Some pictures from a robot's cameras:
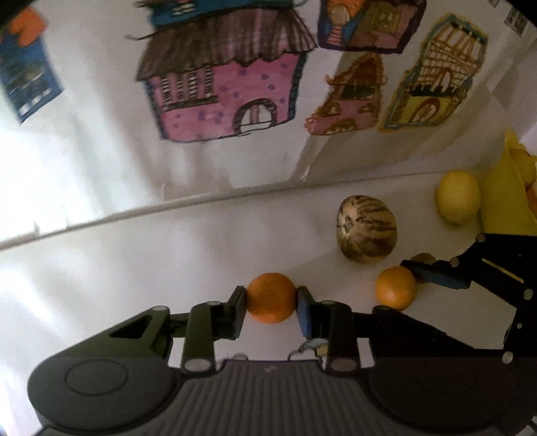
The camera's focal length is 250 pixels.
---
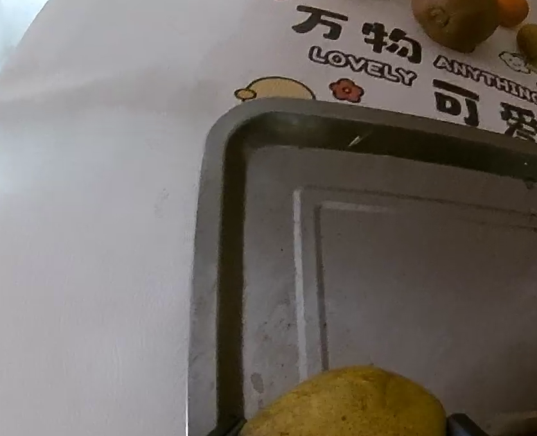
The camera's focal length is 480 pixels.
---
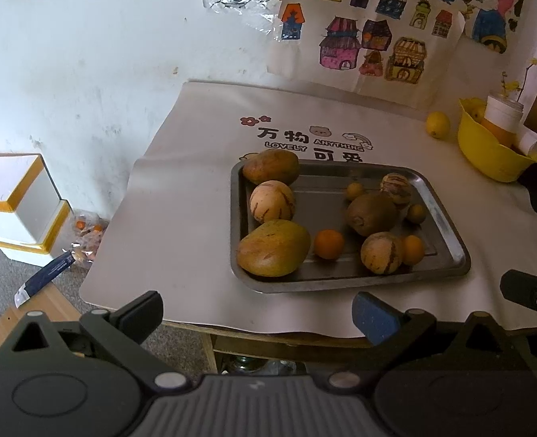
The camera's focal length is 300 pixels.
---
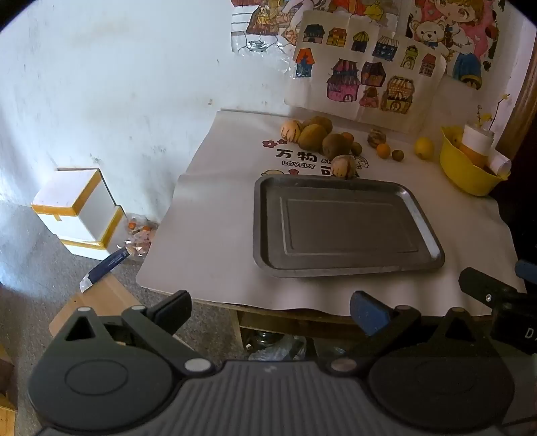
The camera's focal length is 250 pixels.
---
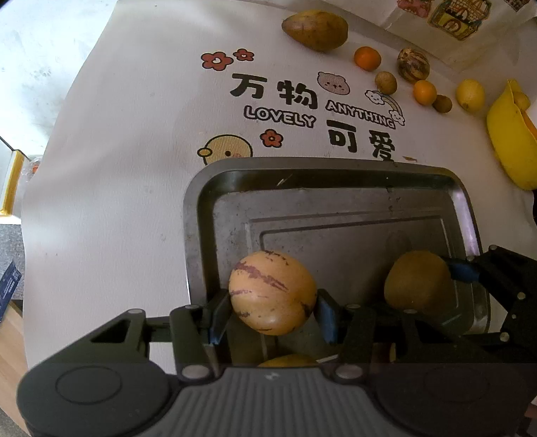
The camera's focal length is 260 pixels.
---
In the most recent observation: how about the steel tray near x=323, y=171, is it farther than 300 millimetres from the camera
No
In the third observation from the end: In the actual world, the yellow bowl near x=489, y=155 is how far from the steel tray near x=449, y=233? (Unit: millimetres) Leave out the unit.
228
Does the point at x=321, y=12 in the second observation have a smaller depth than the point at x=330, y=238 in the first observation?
No
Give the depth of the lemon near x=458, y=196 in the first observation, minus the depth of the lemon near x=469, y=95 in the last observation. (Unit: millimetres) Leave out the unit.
-94
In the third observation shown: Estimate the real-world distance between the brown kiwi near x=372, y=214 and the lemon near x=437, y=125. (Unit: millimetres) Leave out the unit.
371
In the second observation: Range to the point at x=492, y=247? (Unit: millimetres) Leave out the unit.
224
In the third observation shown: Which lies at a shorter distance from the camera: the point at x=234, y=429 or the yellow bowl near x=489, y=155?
point at x=234, y=429
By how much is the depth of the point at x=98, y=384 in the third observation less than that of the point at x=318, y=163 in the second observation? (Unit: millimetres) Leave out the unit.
183
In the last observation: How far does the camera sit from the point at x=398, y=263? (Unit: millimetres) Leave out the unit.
182
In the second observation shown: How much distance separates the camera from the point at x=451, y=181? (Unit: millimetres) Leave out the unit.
240
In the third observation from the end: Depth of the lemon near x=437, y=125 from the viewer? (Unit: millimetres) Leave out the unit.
530
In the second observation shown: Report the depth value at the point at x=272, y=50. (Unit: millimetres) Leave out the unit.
271
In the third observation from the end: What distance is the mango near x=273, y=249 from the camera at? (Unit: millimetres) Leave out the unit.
271
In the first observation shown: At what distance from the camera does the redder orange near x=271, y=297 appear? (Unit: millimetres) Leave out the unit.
141
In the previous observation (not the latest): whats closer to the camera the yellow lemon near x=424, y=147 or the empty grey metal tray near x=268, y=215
empty grey metal tray
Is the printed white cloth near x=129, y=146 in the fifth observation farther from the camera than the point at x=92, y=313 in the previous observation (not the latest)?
Yes
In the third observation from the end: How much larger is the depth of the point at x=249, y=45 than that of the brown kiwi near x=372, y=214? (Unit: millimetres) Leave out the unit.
202
